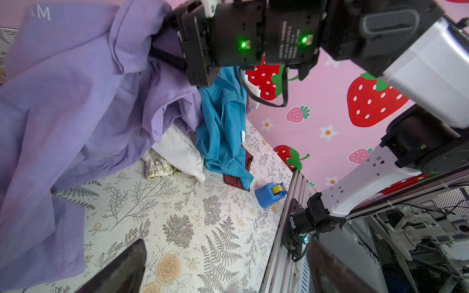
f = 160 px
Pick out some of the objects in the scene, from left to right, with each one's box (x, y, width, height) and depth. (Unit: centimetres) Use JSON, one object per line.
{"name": "white cloth", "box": [142, 148, 39, 31], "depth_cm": 33.2}
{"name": "white cloth", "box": [152, 125, 53, 58], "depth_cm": 33.1}
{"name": "dark red object", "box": [224, 150, 29, 40], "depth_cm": 46.3}

